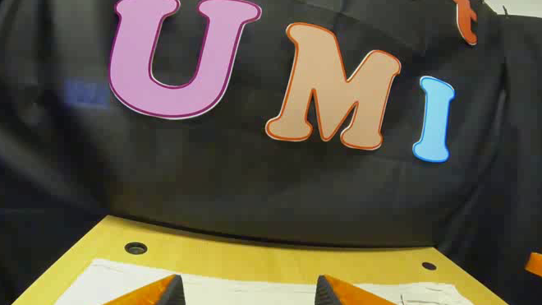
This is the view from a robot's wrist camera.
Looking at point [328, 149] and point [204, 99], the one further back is point [328, 149].
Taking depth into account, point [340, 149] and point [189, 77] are 14.4 inches apart.
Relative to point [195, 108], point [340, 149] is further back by 3.1 inches.
